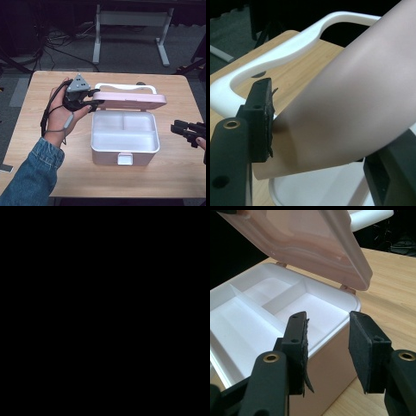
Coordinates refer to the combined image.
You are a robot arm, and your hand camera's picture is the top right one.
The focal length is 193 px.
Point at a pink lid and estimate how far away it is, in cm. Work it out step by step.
Position in the image: (372, 100)
Opposite edges: (338, 56), (405, 131)
Span in the image = √((405 − 338)² + (131 − 56)²) = 101 px
Real span ≈ 3.3 cm
Depth = focal length × real span ÷ span in the image = 193 × 3.3 ÷ 101 = 6.3 cm
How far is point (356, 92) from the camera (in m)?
0.062
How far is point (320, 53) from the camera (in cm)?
56.3
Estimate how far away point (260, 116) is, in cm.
8.1
